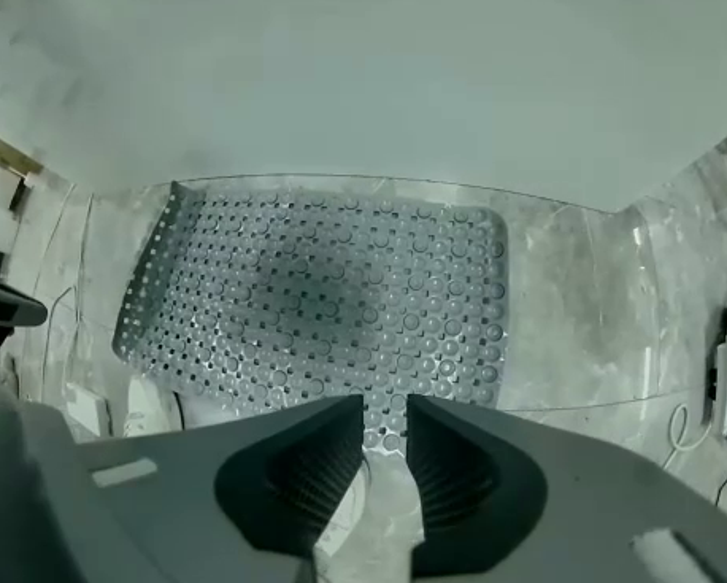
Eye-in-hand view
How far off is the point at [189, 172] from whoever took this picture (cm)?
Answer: 40.4
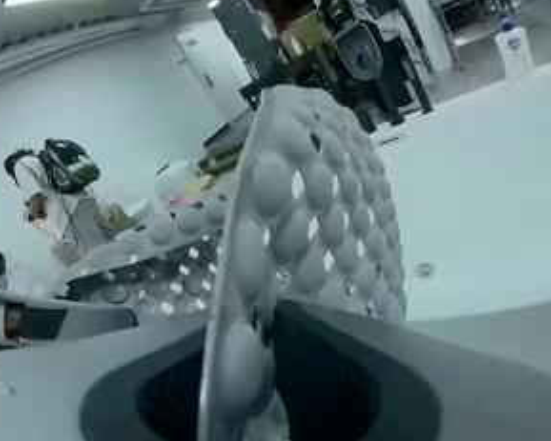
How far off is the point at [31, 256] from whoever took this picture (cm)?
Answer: 234.5
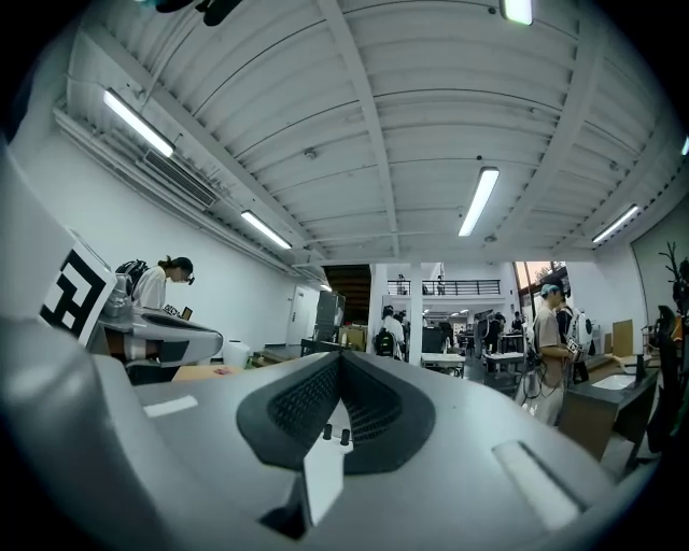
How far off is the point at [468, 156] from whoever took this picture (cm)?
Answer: 112.8
